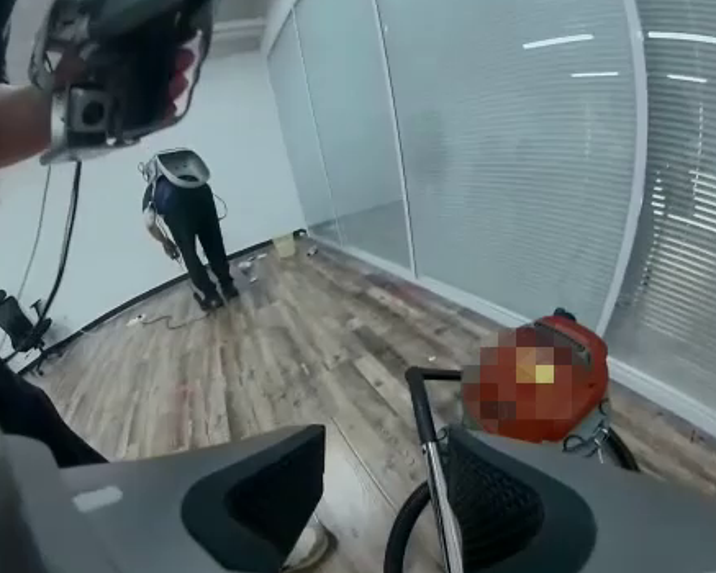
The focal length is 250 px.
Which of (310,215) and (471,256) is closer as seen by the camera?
(471,256)

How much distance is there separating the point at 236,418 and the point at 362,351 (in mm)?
640

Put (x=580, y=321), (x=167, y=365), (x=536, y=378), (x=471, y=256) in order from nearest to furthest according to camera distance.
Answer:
(x=536, y=378), (x=580, y=321), (x=471, y=256), (x=167, y=365)

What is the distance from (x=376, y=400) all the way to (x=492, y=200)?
93.8cm

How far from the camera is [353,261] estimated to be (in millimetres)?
2171

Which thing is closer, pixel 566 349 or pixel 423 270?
pixel 566 349

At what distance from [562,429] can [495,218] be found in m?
0.874

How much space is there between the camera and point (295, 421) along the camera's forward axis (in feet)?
2.839

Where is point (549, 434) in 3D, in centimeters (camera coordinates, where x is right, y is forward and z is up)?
(32.2, 30.0, -24.8)

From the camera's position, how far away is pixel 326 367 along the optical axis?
1.090m

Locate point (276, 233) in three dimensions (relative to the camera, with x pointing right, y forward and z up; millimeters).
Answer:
(-1054, 3148, 690)

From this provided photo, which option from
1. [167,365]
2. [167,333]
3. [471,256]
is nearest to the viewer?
[471,256]

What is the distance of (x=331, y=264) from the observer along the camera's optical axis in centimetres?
219.9

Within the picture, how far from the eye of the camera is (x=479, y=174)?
0.925 m

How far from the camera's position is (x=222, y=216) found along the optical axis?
282.1cm

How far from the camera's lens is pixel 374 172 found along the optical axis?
153.7 centimetres

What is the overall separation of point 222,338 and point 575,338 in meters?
1.754

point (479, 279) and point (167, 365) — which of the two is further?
point (167, 365)

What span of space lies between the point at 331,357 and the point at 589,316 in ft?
3.664

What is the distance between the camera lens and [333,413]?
86.0cm

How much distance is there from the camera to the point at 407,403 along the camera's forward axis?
826 millimetres

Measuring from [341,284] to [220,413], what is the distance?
3.781ft

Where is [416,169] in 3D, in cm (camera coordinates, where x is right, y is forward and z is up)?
(29.5, 122.1, 61.8)
